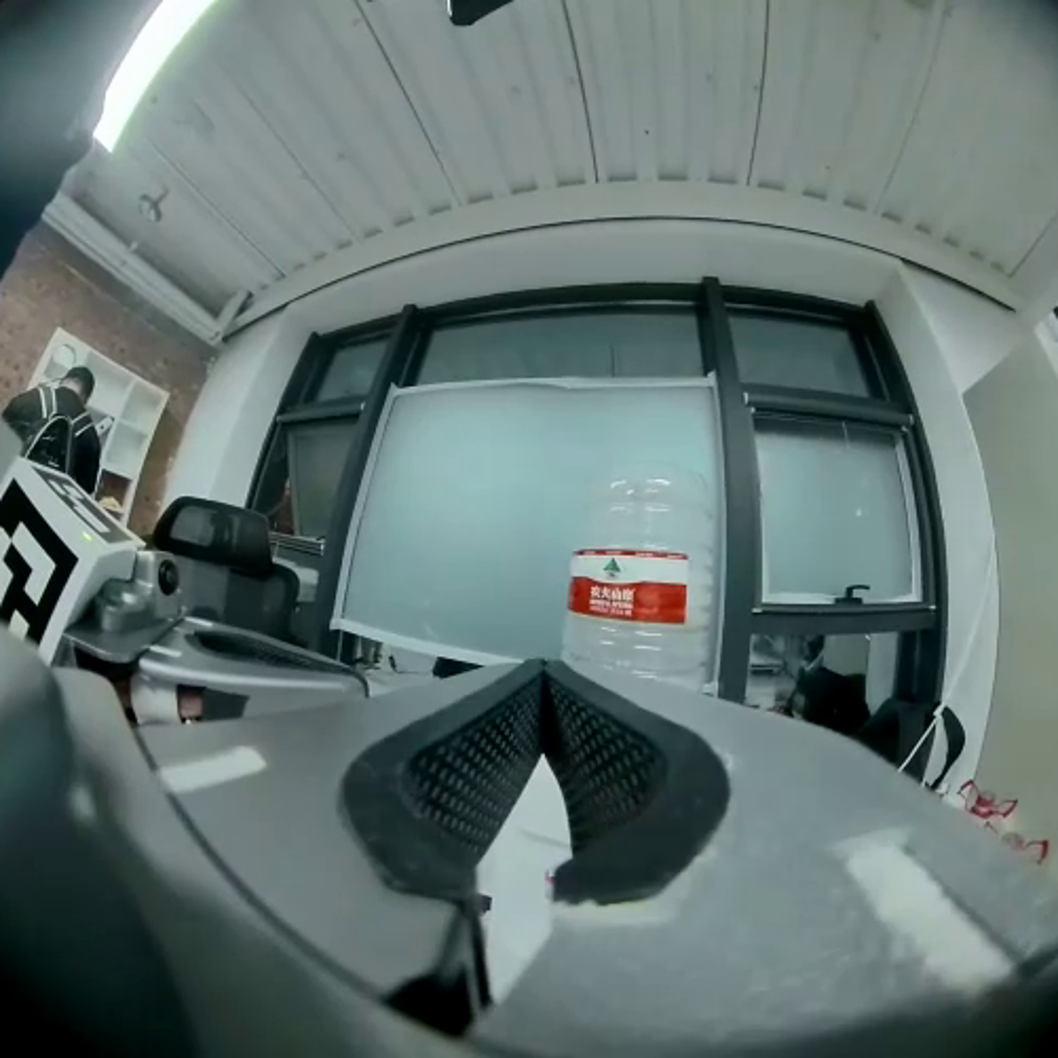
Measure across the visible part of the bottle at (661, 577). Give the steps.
Real size ≈ 21.5 cm
Endpoints: (571, 576), (713, 579)
Size in pixels = sqrt((713 - 571)^2 + (579 - 576)^2) = 142 px
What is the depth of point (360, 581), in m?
1.33
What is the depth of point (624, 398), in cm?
127.4
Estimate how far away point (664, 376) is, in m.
1.26
